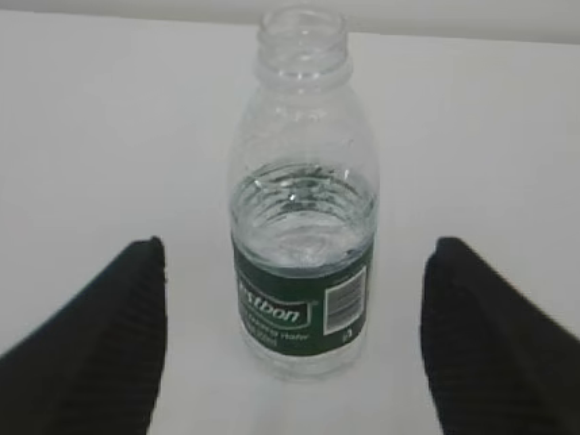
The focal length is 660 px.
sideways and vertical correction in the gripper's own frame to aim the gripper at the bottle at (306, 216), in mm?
Right: 7 millimeters, down: 52 millimeters.
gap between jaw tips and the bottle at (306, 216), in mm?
109 millimeters.
